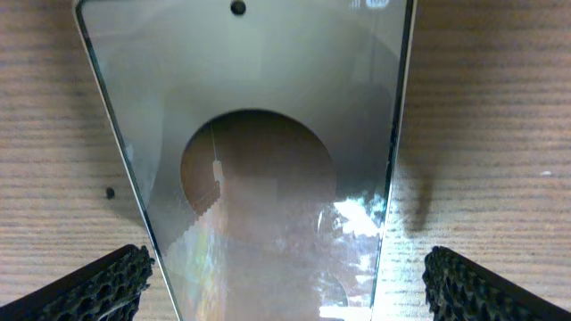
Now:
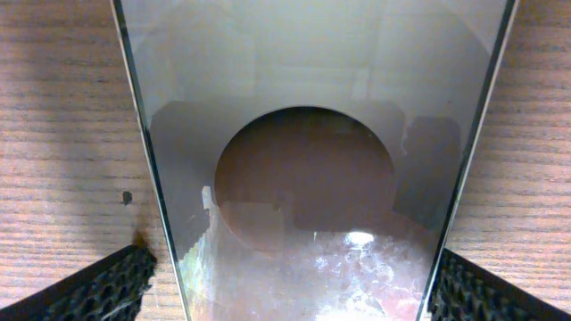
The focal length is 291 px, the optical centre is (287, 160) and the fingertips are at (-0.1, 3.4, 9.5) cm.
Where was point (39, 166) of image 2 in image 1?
[33, 168]
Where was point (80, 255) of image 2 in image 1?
[76, 244]
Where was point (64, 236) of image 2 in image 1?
[60, 228]
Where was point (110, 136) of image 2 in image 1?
[90, 141]
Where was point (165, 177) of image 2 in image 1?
[141, 176]
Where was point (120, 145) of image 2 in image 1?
[100, 148]
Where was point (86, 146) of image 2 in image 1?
[71, 150]
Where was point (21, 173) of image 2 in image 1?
[19, 175]
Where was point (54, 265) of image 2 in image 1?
[54, 254]
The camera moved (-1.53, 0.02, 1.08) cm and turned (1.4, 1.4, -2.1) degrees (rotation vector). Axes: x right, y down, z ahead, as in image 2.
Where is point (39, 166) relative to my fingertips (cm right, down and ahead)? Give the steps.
Same point in image 1: (33, 168)
Lens distortion: small
Corrected for the turn = (33, 168) rotated by (-1.4, -1.4, 2.1) degrees = (20, 166)
Parallax in x = 20 - 39 = -19 px
Pixels from centre = 20 - 287 = -267 px
Depth = (focal length * move right - pixels from centre * move ahead) / parallax = (291 * (-1.53) - (-267) * 1.08) / (-19) = (-445.23 - (-288.36)) / (-19) = -156.87 / (-19) = 8.3 cm
Right of the camera ~ -7.2 cm
Down from the camera ~ 0.2 cm
Offset = (right, down, depth) - fingertips = (-7.2, 0.2, 8.3) - (-0.1, 3.4, 9.5) = (-7.1, -3.2, -1.2) cm
Between the fingers? no
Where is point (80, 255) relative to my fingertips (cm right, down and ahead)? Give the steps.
Same point in image 1: (76, 244)
Lens distortion: small
Corrected for the turn = (76, 244) rotated by (-1.4, -1.4, 2.1) degrees = (60, 245)
Parallax in x = 60 - 80 = -20 px
Pixels from centre = 60 - 287 = -227 px
Depth = (focal length * move right - pixels from centre * move ahead) / parallax = (291 * (-1.53) - (-227) * 1.08) / (-20) = (-445.23 - (-245.16)) / (-20) = -200.07 / (-20) = 10.0 cm
Right of the camera = (x - centre x) * depth / focal length = (80 - 287) * 10.0 / 291 = -7.1 cm
Down from the camera = (y - centre y) * depth / focal length = (255 - 160) * 10.0 / 291 = 3.3 cm
Offset = (right, down, depth) - fingertips = (-7.1, 3.3, 10.0) - (-0.1, 3.4, 9.5) = (-7.0, -0.1, 0.5) cm
Between the fingers? no
